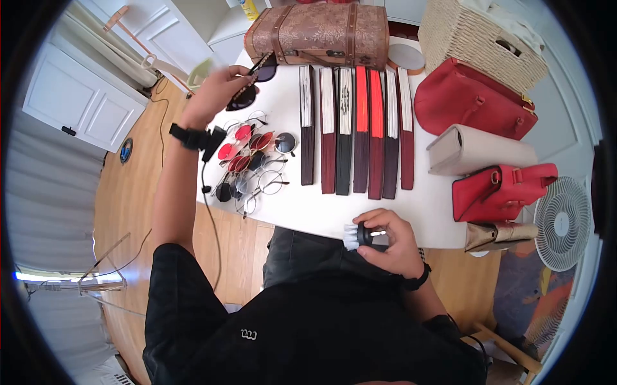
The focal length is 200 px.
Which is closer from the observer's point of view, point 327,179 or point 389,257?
point 389,257

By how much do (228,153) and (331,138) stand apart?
249mm

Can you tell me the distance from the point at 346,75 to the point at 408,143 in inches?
8.86

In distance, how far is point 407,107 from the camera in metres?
0.387

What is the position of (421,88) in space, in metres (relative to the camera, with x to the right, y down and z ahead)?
(0.260, -0.230, 0.347)

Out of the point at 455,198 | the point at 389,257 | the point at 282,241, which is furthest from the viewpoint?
the point at 282,241

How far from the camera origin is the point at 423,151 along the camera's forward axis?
1.239ft

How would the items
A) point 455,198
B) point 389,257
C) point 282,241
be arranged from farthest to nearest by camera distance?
point 282,241, point 455,198, point 389,257

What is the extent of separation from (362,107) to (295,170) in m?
0.209

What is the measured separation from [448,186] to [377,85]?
287mm

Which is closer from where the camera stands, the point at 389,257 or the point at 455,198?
the point at 389,257

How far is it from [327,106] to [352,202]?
224 millimetres

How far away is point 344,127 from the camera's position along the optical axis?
40.9 centimetres

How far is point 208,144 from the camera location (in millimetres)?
329

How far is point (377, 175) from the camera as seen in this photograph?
38.1cm

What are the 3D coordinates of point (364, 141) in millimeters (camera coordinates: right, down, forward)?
(122, -104, 397)

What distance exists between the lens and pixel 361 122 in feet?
1.321

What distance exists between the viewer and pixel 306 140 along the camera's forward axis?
1.393 feet

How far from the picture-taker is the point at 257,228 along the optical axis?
3.899ft

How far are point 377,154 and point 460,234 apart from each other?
0.266 metres

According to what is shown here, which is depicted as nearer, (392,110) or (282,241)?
(392,110)

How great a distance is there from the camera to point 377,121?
1.292 ft

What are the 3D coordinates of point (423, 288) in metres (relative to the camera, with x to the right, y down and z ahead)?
(0.236, 0.199, 0.311)
